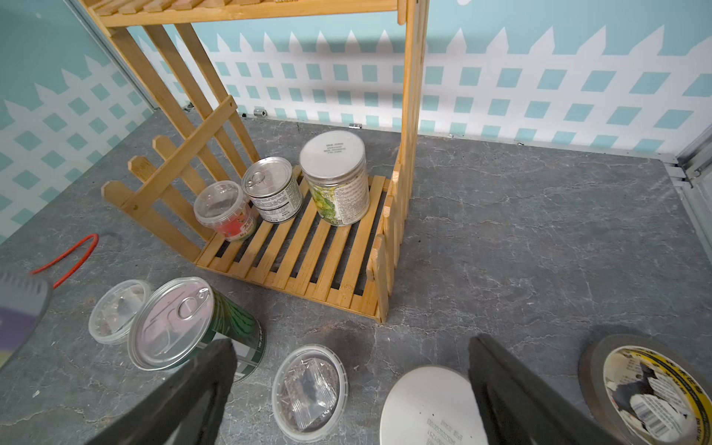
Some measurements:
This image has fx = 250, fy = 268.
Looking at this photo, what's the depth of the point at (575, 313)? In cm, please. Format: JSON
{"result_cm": 29.1}

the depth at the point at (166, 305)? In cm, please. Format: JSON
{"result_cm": 23.4}

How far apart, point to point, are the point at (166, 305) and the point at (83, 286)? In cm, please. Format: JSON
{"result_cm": 30.6}

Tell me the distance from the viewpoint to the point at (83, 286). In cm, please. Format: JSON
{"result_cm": 40.0}

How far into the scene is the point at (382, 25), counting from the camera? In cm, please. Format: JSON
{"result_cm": 42.5}

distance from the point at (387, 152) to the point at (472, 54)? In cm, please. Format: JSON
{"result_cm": 20.3}

